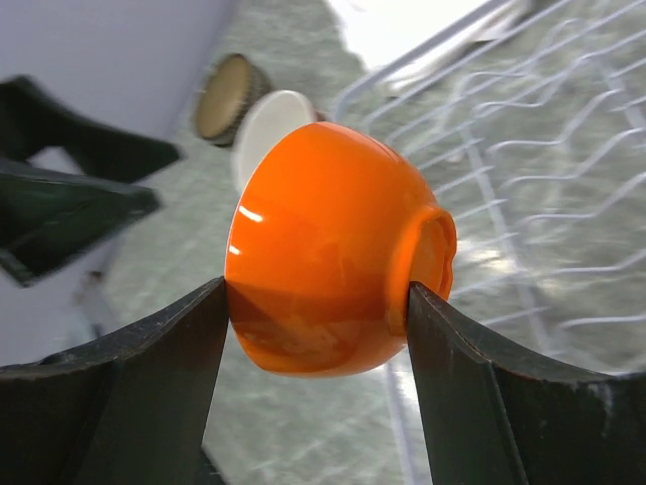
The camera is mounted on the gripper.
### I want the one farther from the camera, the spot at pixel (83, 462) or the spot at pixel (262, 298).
the spot at pixel (262, 298)

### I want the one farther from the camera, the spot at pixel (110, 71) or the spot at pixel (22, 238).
the spot at pixel (110, 71)

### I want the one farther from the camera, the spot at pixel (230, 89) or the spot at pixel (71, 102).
the spot at pixel (71, 102)

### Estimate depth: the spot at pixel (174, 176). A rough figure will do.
656 mm

